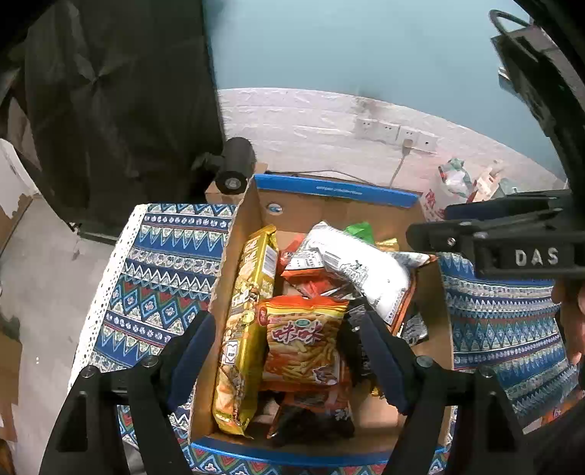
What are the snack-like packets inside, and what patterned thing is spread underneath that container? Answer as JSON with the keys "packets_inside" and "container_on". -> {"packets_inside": "cardboard box", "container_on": "blue and white patterned cloth"}
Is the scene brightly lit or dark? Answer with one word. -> Bright
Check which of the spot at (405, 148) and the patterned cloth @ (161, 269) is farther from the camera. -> spot at (405, 148)
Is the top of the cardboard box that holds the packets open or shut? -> Open at the top
